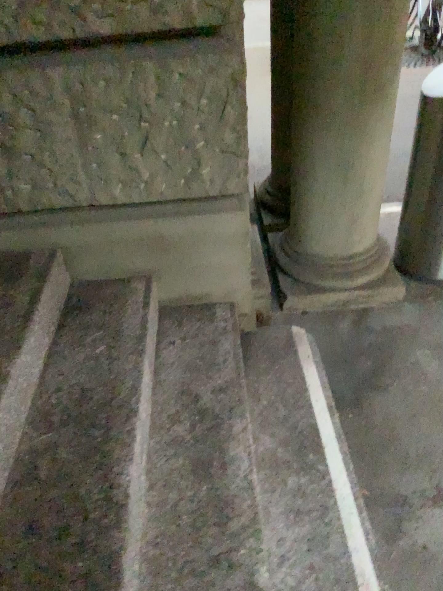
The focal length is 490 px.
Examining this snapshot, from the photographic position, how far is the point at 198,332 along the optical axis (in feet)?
5.97

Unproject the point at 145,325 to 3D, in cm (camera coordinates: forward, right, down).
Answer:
(168, -26, 12)

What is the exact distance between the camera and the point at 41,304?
1.55m

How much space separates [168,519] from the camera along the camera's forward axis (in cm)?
127

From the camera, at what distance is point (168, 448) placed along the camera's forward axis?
1438 mm

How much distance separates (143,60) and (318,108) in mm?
801

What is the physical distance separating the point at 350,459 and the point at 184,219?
3.33ft

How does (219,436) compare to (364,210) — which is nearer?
(219,436)

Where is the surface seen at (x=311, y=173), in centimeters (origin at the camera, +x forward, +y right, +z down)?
(211, 39, -50)

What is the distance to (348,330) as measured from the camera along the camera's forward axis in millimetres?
2209

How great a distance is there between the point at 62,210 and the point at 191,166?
1.56ft

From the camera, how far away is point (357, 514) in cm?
141

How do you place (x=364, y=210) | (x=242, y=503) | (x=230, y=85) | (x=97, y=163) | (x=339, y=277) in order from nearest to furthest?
(x=242, y=503) → (x=230, y=85) → (x=97, y=163) → (x=364, y=210) → (x=339, y=277)

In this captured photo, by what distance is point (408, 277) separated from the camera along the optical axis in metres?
2.43

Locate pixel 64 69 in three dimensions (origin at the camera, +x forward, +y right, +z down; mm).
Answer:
(1401, -447, -630)

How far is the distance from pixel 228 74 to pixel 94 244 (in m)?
0.75

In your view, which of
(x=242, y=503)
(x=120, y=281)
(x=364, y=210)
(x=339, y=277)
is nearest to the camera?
(x=242, y=503)

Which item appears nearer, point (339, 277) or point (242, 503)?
point (242, 503)

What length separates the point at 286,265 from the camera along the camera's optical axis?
7.80ft

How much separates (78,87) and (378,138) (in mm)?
1188

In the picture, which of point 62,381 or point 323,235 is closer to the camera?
point 62,381

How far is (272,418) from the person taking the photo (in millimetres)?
1684

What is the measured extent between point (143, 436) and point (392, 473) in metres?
0.88
